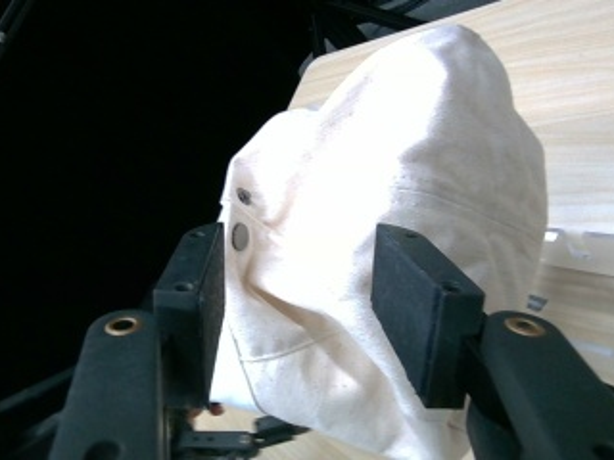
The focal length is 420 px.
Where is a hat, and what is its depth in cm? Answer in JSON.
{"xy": [436, 144], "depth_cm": 15.5}
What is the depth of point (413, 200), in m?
0.15
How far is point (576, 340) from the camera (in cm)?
27.5
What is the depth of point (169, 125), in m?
1.18
